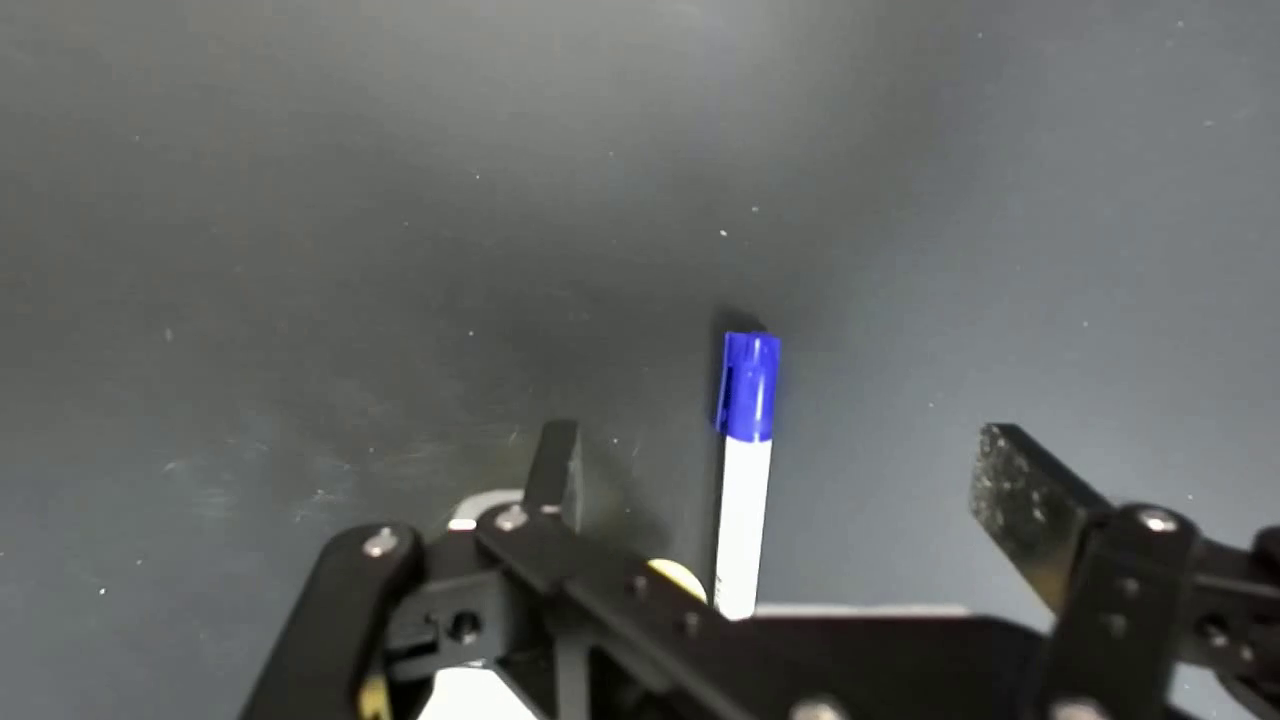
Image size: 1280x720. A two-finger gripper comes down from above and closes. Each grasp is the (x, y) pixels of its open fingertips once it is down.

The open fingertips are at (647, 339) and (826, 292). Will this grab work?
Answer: No

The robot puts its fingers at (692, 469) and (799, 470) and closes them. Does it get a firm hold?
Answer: Yes

